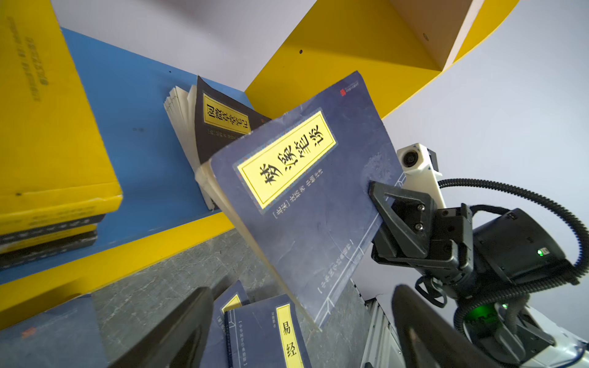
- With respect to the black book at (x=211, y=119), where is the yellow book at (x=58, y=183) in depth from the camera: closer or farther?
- closer
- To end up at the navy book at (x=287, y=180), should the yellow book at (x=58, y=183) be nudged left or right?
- right
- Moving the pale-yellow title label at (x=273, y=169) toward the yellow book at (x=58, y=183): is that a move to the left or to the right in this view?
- left
